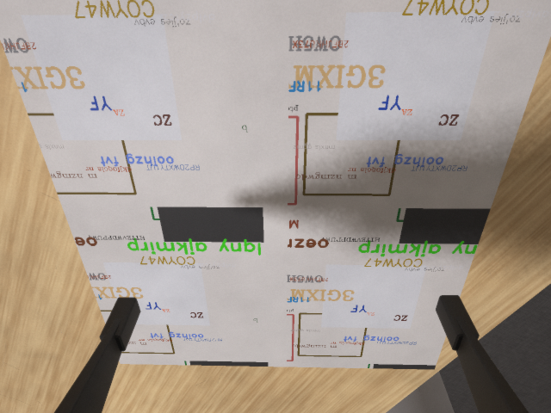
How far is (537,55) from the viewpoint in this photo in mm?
146

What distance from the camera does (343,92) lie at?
0.156 meters

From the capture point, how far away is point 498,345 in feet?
5.159

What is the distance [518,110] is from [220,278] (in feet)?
0.535

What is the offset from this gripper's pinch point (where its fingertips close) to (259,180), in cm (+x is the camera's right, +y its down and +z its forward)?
(-1.1, -4.6, 4.8)

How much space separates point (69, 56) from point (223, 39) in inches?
2.44

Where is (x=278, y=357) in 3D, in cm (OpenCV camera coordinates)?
(0.2, 9.9, 25.0)

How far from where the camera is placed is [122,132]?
0.168m

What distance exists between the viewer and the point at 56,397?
0.927 ft

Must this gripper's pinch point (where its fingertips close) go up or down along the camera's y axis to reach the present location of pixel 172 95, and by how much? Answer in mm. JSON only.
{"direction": "up", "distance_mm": 80}

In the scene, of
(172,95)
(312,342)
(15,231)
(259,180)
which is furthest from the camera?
(312,342)

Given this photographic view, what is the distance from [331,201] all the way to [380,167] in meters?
0.028

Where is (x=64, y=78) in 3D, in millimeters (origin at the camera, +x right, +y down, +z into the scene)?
(-86, -52, 156)

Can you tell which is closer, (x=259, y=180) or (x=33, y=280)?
(x=259, y=180)

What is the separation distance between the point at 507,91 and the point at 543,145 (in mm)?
33

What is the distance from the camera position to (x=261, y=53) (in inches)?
5.86

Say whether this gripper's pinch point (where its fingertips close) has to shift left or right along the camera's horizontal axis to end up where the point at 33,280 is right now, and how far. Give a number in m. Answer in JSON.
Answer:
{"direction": "left", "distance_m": 0.142}

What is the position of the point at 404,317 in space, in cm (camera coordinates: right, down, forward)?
(7.6, 6.6, 22.7)

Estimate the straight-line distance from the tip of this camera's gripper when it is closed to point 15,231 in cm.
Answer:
15.7

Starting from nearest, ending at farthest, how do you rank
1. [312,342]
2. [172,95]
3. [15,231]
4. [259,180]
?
1. [172,95]
2. [259,180]
3. [15,231]
4. [312,342]

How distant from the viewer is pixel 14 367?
0.867 feet

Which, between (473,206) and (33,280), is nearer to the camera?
(473,206)

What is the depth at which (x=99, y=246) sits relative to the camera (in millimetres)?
203

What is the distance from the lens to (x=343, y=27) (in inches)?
5.64

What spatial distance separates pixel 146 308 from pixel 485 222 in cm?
19.3

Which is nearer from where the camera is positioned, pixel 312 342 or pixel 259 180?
pixel 259 180

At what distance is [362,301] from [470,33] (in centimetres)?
14.4
